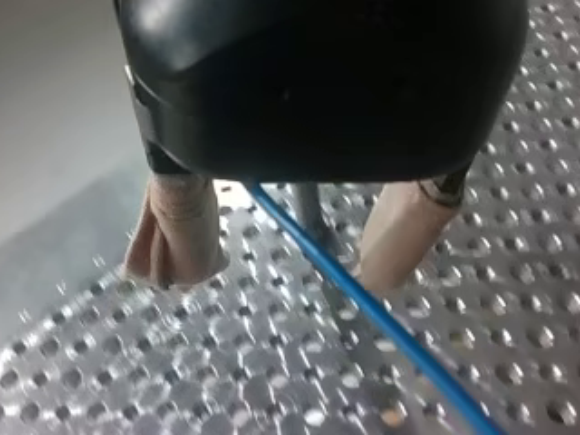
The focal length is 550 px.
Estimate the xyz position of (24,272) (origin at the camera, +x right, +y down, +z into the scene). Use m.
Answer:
(-0.128, 0.027, 0.260)

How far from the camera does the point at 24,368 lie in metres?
0.227

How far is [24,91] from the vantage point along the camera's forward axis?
35.8 cm

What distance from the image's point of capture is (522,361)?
0.676 feet

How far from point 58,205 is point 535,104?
0.251 metres

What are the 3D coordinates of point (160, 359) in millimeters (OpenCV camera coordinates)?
(-53, 59, 223)

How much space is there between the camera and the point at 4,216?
0.287 metres

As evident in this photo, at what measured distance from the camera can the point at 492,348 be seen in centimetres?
21.1

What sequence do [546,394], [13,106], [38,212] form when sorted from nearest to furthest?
[546,394] < [38,212] < [13,106]

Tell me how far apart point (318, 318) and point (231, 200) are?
0.080 metres

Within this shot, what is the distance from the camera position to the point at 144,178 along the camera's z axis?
291 millimetres

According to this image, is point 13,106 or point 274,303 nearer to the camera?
point 274,303

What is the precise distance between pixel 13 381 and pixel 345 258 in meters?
0.150

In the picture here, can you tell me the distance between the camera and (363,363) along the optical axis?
213mm

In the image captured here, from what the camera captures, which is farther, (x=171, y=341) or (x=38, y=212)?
(x=38, y=212)

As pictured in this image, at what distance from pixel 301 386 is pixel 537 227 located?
12.2cm

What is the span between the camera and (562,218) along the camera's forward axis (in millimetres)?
244
